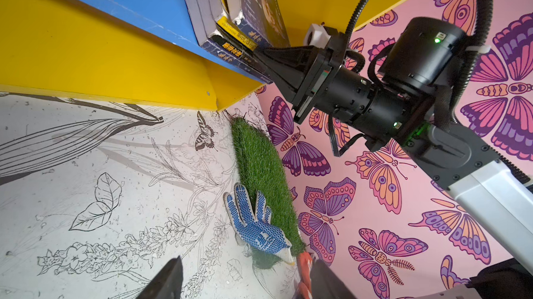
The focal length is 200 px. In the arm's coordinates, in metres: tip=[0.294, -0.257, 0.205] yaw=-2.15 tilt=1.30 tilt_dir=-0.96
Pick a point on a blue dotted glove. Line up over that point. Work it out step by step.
Blue dotted glove: pixel (266, 237)
Where the gripper would land: (73, 296)
Error right in the image ≈ 0.281 m
Error up in the image ≈ 0.108 m
Image right, in the arm's axes = (cos(yaw), sin(yaw)) = (cos(-2.15), sin(-2.15)) = (-0.547, -0.837)
Image up, in the arm's axes = (-sin(yaw), cos(yaw)) = (0.837, -0.547)
Move = error right * image right + error up * image up = 0.281 * (-0.547, -0.837) + 0.108 * (0.837, -0.547) = (-0.063, -0.294) m
New position = tip + move = (0.294, -0.257) + (-0.063, -0.294) = (0.231, -0.551) m
Length of the move = sqrt((-0.063)^2 + (-0.294)^2) = 0.301 m
Lined up before moving (within 0.02 m)? 0.301 >= 0.02, so no
